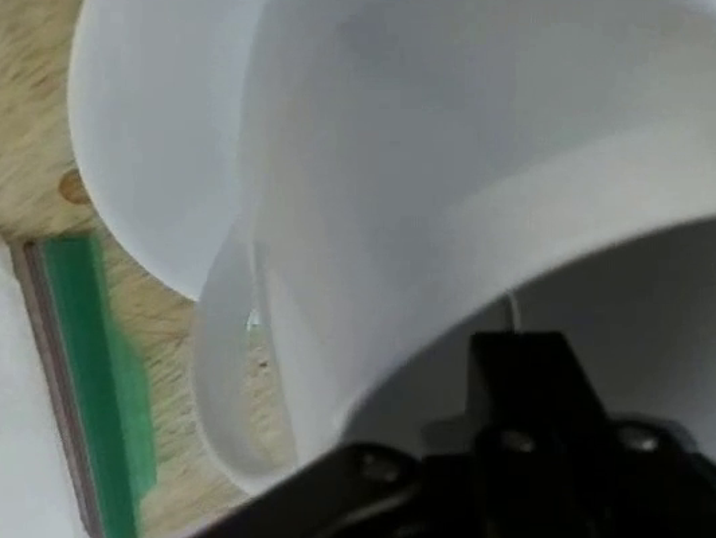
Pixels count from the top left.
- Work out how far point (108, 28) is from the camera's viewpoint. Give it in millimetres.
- 183 mm
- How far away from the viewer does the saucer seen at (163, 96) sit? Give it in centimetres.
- 20.1 cm
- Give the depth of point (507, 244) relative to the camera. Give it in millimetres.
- 124 mm
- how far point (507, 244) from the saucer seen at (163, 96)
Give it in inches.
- 4.0 in
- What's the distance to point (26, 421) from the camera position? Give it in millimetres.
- 283 mm
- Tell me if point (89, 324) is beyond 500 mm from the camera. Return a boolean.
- false
